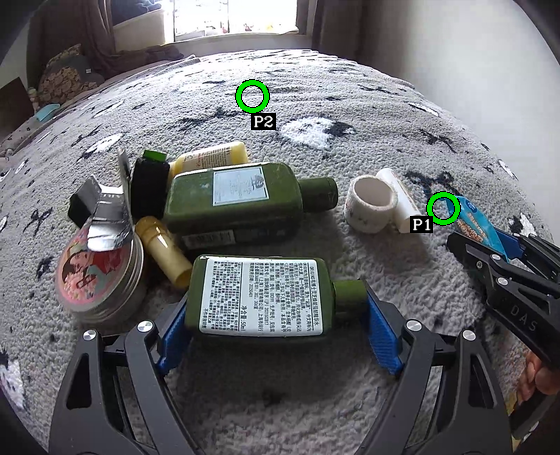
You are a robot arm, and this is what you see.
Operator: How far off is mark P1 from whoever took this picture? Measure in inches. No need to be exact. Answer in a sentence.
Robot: It's about 6 inches away.
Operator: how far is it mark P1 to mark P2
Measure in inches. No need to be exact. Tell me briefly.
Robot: Approximately 12 inches.
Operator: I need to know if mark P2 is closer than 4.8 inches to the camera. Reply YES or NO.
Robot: NO
